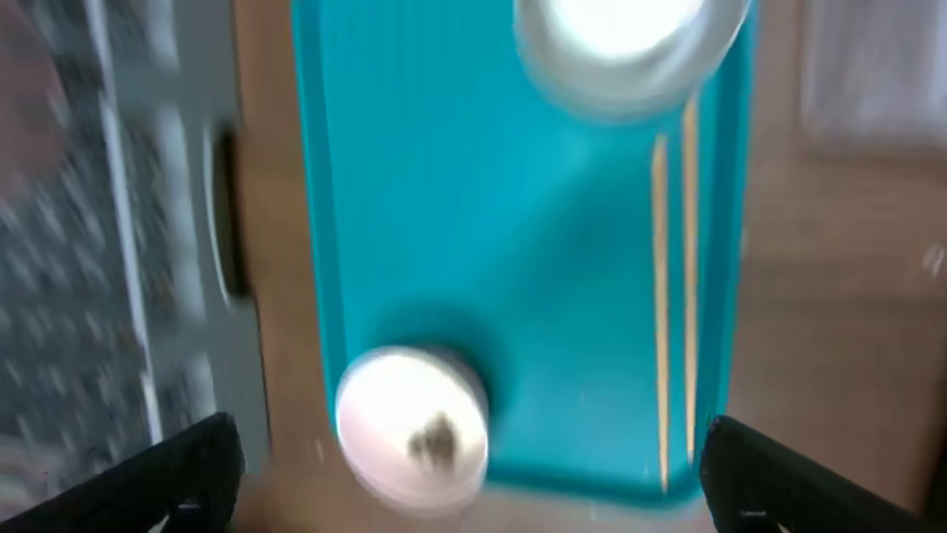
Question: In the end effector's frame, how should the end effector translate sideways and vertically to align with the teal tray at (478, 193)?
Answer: 0.5 centimetres right and 2.6 centimetres down.

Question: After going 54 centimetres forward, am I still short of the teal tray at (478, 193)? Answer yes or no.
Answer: No.

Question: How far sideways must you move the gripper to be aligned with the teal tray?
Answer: 0.5 centimetres right.

